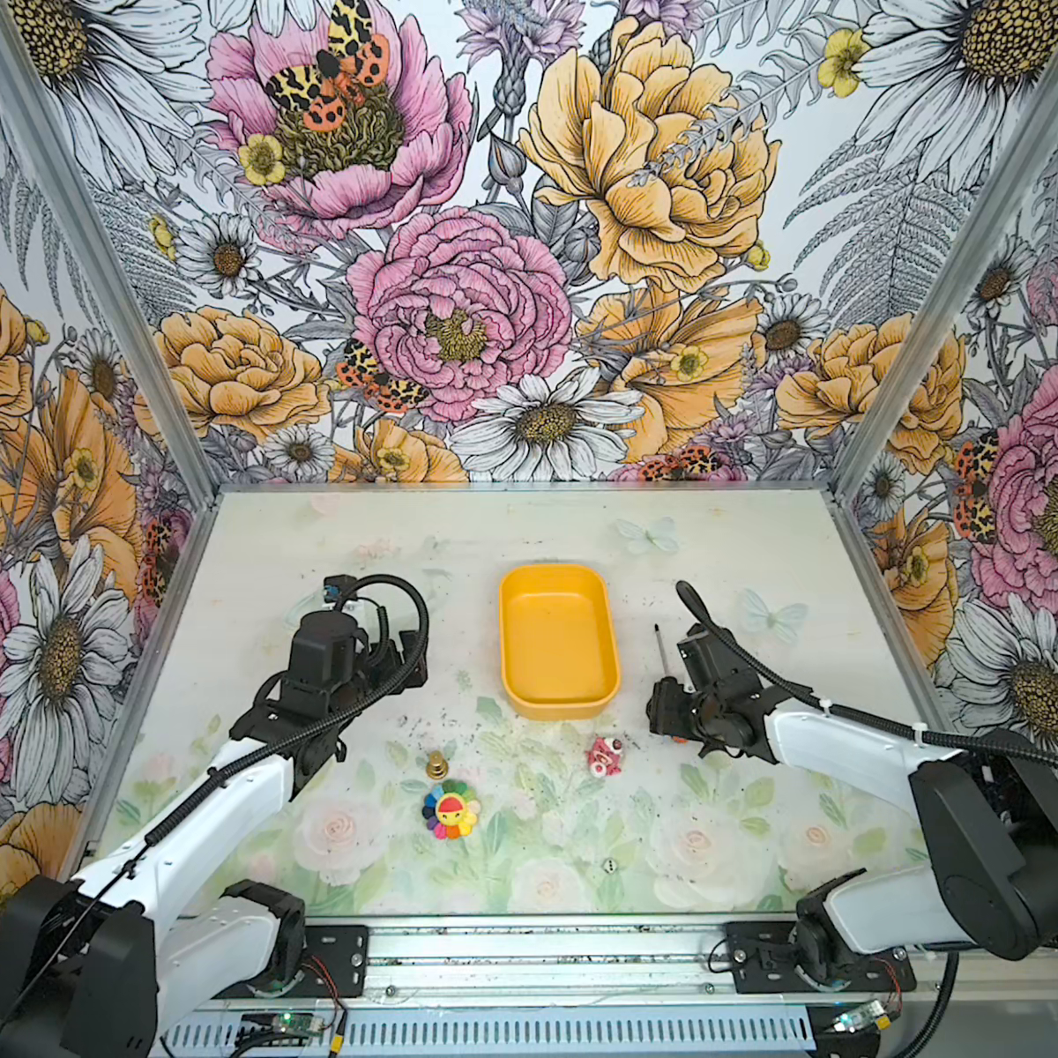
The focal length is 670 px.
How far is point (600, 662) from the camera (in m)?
1.003
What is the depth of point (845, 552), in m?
1.160
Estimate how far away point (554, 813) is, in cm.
86.3
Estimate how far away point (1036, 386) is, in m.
0.838
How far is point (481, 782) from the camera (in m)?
0.891
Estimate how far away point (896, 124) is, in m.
0.825
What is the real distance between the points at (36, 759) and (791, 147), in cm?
120.9
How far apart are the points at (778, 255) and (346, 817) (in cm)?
96.9
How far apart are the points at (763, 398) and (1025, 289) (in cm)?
36.8
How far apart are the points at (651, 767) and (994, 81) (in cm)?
93.5
